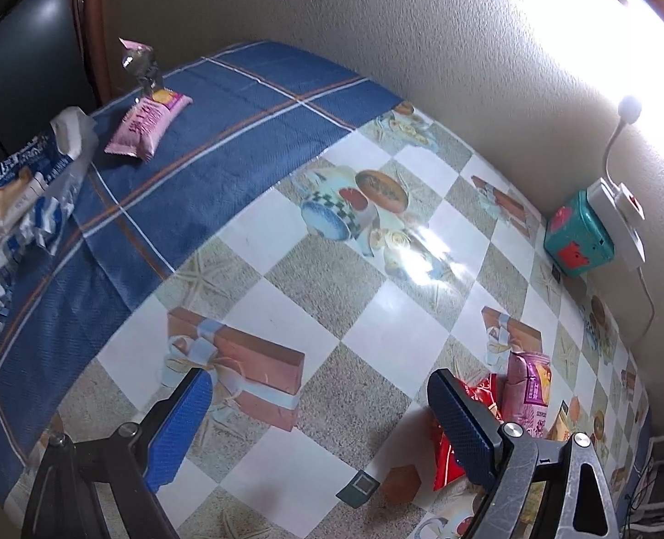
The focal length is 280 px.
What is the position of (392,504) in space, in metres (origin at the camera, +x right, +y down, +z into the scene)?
(0.043, 0.153, 0.134)

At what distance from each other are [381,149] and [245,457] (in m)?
0.289

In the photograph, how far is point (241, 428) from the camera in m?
0.138

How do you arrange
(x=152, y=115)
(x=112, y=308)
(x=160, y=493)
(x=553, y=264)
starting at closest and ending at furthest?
(x=160, y=493) < (x=112, y=308) < (x=152, y=115) < (x=553, y=264)

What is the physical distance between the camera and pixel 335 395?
16.0 centimetres

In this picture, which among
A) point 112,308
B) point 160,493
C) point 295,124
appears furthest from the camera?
point 295,124

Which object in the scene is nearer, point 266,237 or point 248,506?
point 248,506

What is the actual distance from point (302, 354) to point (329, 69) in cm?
38.6

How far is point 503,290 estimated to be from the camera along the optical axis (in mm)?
232

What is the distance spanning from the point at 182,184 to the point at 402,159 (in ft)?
0.692

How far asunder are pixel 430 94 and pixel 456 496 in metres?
0.443

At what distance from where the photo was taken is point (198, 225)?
18.5 cm

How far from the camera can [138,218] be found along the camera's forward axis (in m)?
0.176

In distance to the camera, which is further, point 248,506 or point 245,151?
point 245,151

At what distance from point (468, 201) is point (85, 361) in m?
0.367

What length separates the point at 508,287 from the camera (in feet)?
0.775

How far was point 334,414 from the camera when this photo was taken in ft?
0.508

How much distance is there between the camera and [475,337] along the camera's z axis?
20.3cm

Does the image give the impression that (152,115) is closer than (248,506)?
No

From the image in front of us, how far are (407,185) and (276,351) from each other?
0.190 metres

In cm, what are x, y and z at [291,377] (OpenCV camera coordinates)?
(-2.4, 6.5, 15.9)

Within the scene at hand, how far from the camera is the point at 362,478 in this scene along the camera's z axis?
0.140 metres

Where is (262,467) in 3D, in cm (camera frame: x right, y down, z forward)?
(-4.0, 11.4, 13.0)
